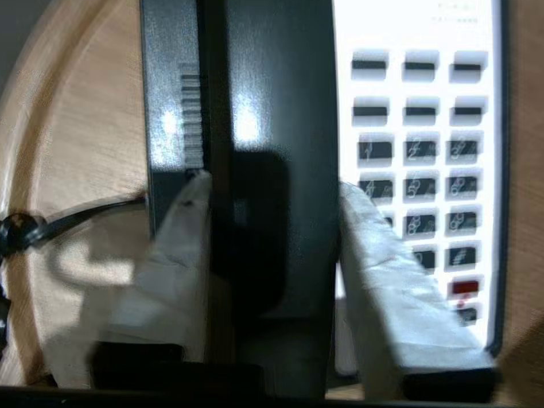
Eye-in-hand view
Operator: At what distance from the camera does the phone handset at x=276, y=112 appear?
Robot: 9.6 cm.
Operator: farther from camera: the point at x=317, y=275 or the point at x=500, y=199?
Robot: The point at x=500, y=199.
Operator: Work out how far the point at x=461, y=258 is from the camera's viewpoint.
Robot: 16.7 cm.
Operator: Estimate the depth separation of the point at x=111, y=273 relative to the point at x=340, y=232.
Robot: 5.1 cm.
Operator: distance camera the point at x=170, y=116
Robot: 10.5 cm.
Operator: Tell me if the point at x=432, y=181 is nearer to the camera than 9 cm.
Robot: Nope.
